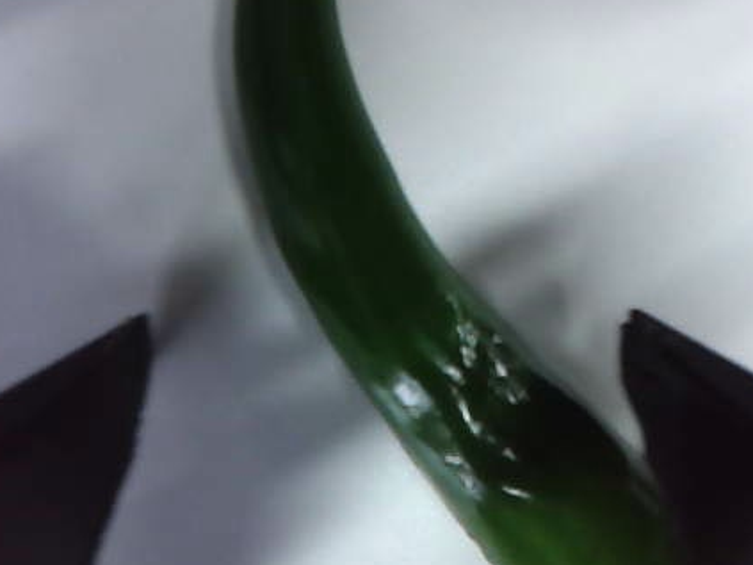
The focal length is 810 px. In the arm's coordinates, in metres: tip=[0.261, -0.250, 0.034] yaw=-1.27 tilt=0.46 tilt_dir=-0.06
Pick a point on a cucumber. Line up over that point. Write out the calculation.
Cucumber: pixel (376, 284)
Going straight down, the gripper lands at: (386, 341)
Error right in the picture ≈ -0.003 m
Error up in the picture ≈ 0.009 m
Picture right, in the arm's axes = (cos(yaw), sin(yaw)) = (cos(-1.27), sin(-1.27)) = (0.296, -0.955)
Picture up, in the arm's axes = (-sin(yaw), cos(yaw)) = (0.955, 0.296)
Move = error right × picture right + error up × picture up = -0.003 × (0.296, -0.955) + 0.009 × (0.955, 0.296) = (0.008, 0.006) m
New position = tip + move = (0.261, -0.250) + (0.008, 0.006) = (0.269, -0.244) m
Length of the move = √(0.008² + 0.006²) = 0.010 m
Already lined up (within 0.02 m)? 0.010 < 0.02, so yes
